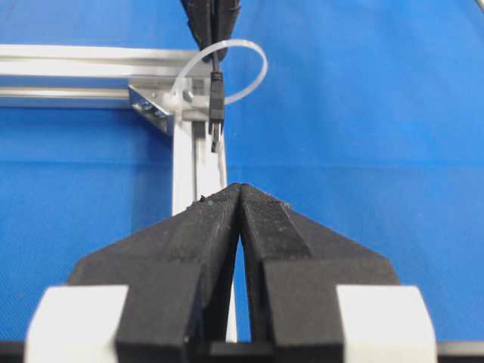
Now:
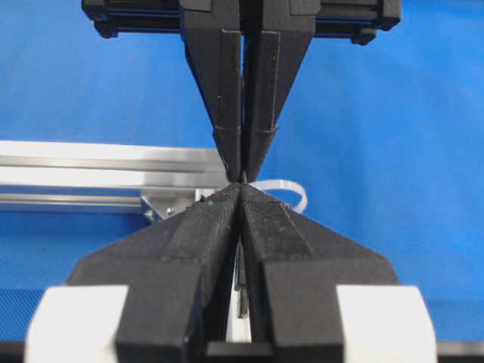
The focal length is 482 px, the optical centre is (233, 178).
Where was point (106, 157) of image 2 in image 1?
[96, 56]
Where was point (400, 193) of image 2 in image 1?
[357, 94]
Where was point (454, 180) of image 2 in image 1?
[405, 85]
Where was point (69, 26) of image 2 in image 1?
out of view
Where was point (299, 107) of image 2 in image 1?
[267, 34]
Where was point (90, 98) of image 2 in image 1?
[81, 27]
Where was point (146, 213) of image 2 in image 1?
[133, 105]
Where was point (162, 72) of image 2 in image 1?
[145, 9]
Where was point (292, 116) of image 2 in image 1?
[261, 40]
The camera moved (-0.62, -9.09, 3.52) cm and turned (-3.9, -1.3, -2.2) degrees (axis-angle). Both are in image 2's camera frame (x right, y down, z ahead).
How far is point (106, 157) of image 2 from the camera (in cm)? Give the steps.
Match in image 1: (96, 56)
Lens distortion: small
With the camera's turn undone = (96, 56) rotated by (3.9, 1.3, 2.2) degrees = (111, 16)
Shift in y = 16 - 157 = -141 px
Pixels from centre = 16 - 178 = -162 px
Depth = (focal length · move down - pixels from centre · move ahead) / shift = (482 · (-9.09) - (-162) · 3.52) / (-141) = (-4381.38 - (-570.24)) / (-141) = -3811.14 / (-141) = 27.0 cm
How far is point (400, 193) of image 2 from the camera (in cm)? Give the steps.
Match in image 1: (357, 94)
Lens distortion: small
With the camera's turn undone = (357, 94) rotated by (3.9, 1.3, 2.2) degrees = (374, 64)
Shift in y = 64 - 193 = -129 px
Pixels from centre = 64 - 178 = -114 px
Depth = (focal length · move down - pixels from centre · move ahead) / shift = (482 · (-9.09) - (-114) · 3.52) / (-129) = (-4381.38 - (-401.28)) / (-129) = -3980.1 / (-129) = 30.9 cm
